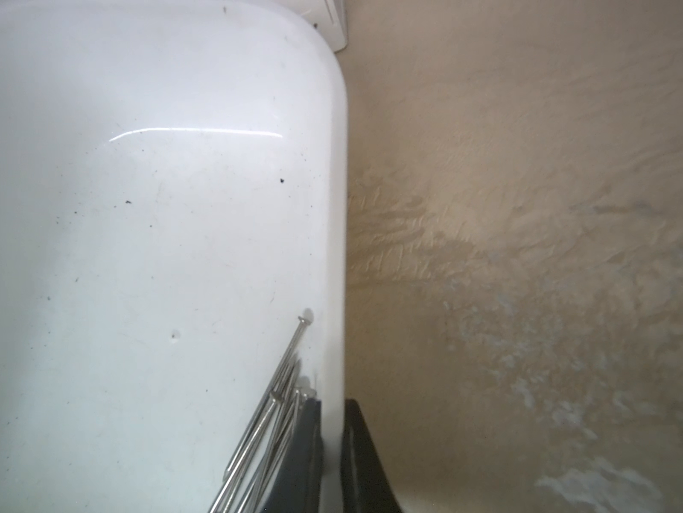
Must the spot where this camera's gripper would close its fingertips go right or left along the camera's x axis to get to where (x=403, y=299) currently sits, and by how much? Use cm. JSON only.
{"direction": "right", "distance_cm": 3.1}

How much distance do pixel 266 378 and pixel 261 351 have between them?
0.039ft

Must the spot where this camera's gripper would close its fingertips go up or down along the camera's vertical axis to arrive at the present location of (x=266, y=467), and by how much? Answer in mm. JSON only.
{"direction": "down", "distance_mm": 37}

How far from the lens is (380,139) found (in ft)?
0.501

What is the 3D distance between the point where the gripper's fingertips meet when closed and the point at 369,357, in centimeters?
4.0

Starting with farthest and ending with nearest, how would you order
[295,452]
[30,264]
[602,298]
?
[30,264] → [602,298] → [295,452]

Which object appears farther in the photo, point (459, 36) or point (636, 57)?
point (459, 36)

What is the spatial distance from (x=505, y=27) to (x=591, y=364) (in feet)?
0.490

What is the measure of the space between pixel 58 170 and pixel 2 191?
0.026 m

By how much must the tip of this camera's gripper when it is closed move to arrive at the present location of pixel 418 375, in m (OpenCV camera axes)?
(0.036, -0.003, 0.028)

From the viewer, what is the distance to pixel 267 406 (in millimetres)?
135

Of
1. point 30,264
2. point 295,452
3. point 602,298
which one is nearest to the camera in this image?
point 295,452

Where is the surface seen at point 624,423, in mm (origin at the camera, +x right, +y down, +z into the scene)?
(96, 53, 102)

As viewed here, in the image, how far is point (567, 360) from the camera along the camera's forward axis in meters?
0.110

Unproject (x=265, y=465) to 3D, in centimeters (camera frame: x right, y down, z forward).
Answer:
(-3.4, 8.6, 12.7)

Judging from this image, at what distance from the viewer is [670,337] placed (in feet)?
0.340

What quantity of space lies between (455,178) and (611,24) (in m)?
0.092

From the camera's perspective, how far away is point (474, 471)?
0.365ft

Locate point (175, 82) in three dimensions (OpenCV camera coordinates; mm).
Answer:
(-87, -85, 147)

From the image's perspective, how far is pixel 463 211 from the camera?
13.3 centimetres

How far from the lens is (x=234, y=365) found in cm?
14.0

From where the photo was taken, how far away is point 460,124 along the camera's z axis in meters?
0.143

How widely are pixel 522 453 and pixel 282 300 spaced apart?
113mm

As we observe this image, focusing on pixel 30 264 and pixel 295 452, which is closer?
pixel 295 452

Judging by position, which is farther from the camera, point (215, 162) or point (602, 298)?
point (215, 162)

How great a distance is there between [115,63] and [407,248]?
0.169m

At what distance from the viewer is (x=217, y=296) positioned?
5.86 inches
